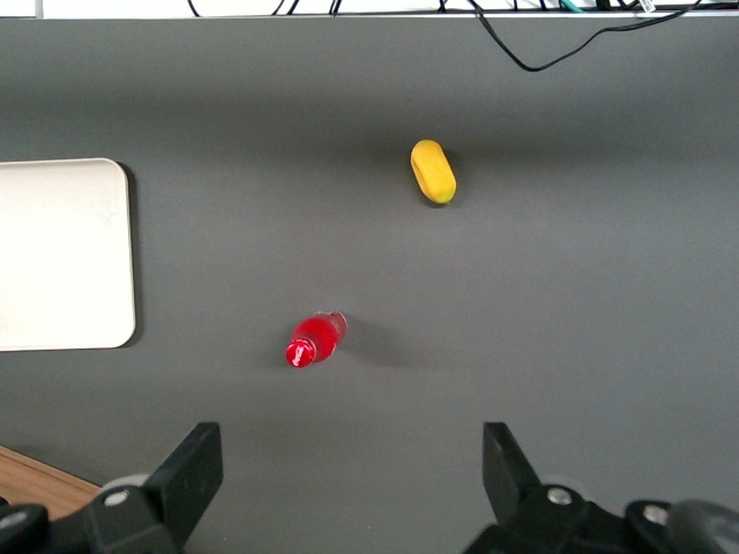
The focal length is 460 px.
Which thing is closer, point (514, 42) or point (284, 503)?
point (514, 42)

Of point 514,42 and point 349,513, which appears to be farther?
point 349,513

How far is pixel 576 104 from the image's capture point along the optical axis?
0.606m

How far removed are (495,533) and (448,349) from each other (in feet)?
1.809

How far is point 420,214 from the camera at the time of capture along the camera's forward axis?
62.2 cm

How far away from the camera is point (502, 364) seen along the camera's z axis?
627 millimetres

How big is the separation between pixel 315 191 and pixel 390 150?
0.382 feet

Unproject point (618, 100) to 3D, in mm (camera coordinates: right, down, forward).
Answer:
(315, -226, 603)

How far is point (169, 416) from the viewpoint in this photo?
2.187 ft

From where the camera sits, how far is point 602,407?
627 millimetres

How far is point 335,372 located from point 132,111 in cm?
46.1

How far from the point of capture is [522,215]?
614mm

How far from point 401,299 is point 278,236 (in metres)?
0.191

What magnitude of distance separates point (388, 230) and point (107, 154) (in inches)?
16.07

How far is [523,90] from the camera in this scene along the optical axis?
0.609 meters

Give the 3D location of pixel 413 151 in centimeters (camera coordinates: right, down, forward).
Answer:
(4.9, -15.9, 59.7)

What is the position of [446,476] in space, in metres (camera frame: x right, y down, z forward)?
(0.098, 0.285, 0.646)

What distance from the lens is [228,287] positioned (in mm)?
644

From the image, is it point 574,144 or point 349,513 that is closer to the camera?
point 574,144

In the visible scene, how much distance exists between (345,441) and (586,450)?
332mm

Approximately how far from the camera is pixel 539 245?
24.20 inches
